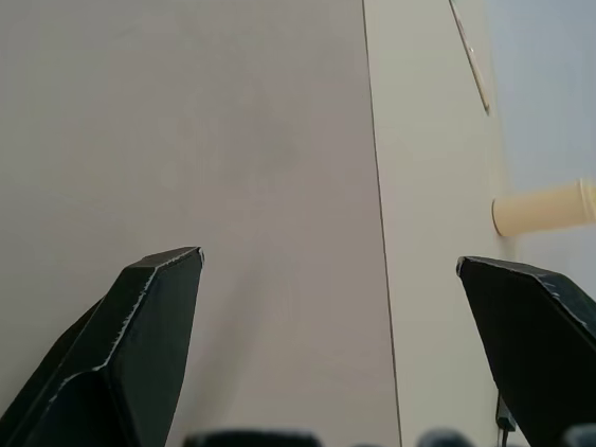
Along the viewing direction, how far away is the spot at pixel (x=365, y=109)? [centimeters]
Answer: around 31.6 cm
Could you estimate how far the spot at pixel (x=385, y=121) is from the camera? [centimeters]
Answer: around 33.5 cm
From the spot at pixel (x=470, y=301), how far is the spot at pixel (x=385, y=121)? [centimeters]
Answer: around 26.3 cm
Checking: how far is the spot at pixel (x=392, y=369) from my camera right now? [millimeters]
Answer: around 269 mm
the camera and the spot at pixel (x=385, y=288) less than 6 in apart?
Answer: nope
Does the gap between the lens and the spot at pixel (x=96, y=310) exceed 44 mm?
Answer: yep
